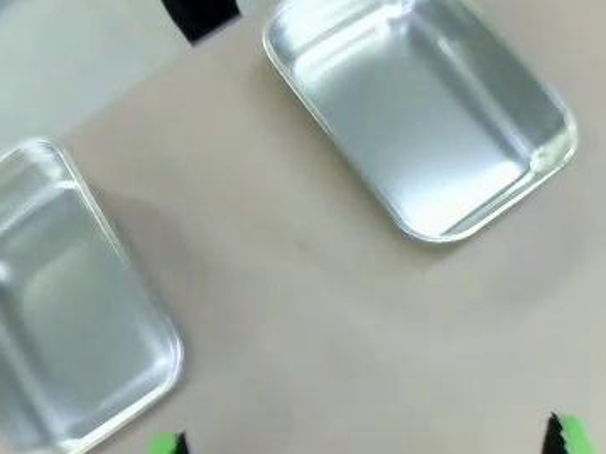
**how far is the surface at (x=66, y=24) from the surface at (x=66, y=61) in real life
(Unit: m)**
Approximately 0.127 metres.

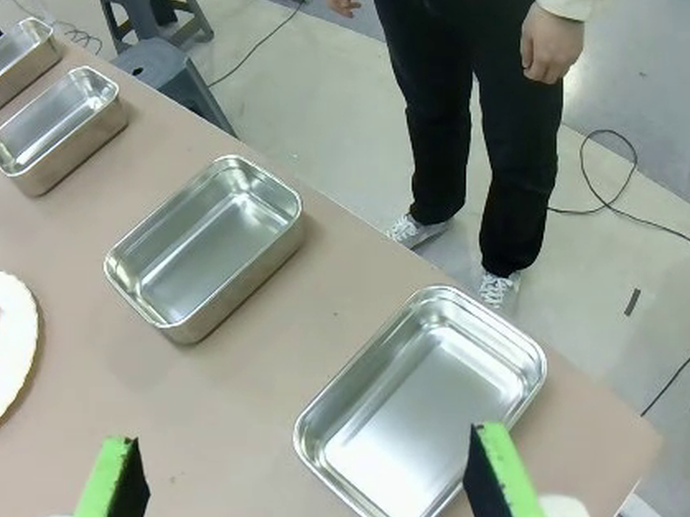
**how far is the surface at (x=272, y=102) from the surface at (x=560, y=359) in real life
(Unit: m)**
Approximately 1.784 metres.

